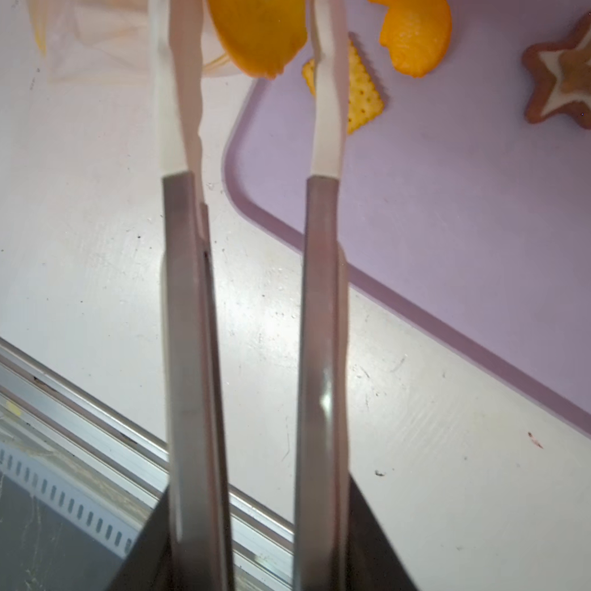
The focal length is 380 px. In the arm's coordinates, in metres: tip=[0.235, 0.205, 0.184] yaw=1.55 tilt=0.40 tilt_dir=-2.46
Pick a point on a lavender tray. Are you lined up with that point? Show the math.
Lavender tray: pixel (511, 226)
Going straight down, the gripper lands at: (336, 299)
Offset right in the image ≈ 0.102 m
Offset up in the image ≈ 0.050 m
Image right, in the arm's axes = (cos(yaw), sin(yaw)) = (cos(1.55), sin(1.55)) = (0.021, 1.000)
Image up, in the arm's axes = (-sin(yaw), cos(yaw)) = (-1.000, 0.021)
Move = offset right * image right + offset up * image up = 0.102 * (0.021, 1.000) + 0.050 * (-1.000, 0.021) = (-0.048, 0.103) m
Goal = tip + move = (0.235, 0.205) + (-0.048, 0.103) = (0.187, 0.308) m
Length of the move = sqrt((-0.048)^2 + 0.103^2) = 0.114 m
Lined up (within 0.02 m)? 0.114 >= 0.02, so no
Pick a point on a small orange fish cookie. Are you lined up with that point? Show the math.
Small orange fish cookie: pixel (417, 28)
Going straight down, the gripper lands at: (336, 299)
Offset right in the image ≈ 0.041 m
Offset up in the image ≈ 0.151 m
Image right, in the arm's axes = (cos(yaw), sin(yaw)) = (cos(1.55), sin(1.55)) = (0.021, 1.000)
Image up, in the arm's axes = (-sin(yaw), cos(yaw)) = (-1.000, 0.021)
Move = offset right * image right + offset up * image up = 0.041 * (0.021, 1.000) + 0.151 * (-1.000, 0.021) = (-0.150, 0.044) m
Goal = tip + move = (0.235, 0.205) + (-0.150, 0.044) = (0.085, 0.249) m
Length of the move = sqrt((-0.150)^2 + 0.044^2) = 0.156 m
Lined up (within 0.02 m)? 0.156 >= 0.02, so no
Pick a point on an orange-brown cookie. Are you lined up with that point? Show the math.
Orange-brown cookie: pixel (575, 68)
Going straight down, the gripper lands at: (336, 299)
Offset right in the image ≈ 0.118 m
Offset up in the image ≈ 0.126 m
Image right, in the arm's axes = (cos(yaw), sin(yaw)) = (cos(1.55), sin(1.55)) = (0.021, 1.000)
Image up, in the arm's axes = (-sin(yaw), cos(yaw)) = (-1.000, 0.021)
Move = offset right * image right + offset up * image up = 0.118 * (0.021, 1.000) + 0.126 * (-1.000, 0.021) = (-0.124, 0.121) m
Goal = tip + move = (0.235, 0.205) + (-0.124, 0.121) = (0.111, 0.326) m
Length of the move = sqrt((-0.124)^2 + 0.121^2) = 0.173 m
Lined up (within 0.02 m)? 0.173 >= 0.02, so no
